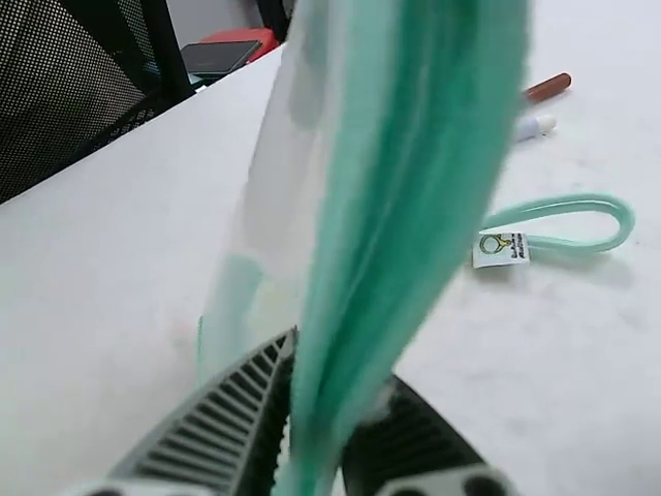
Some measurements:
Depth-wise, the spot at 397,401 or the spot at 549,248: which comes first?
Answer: the spot at 397,401
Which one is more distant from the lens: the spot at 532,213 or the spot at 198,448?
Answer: the spot at 532,213
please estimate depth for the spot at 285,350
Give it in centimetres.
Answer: 11.7 cm
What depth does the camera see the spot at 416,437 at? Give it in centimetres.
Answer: 9.1 cm
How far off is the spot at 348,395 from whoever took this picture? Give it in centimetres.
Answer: 10.0 cm
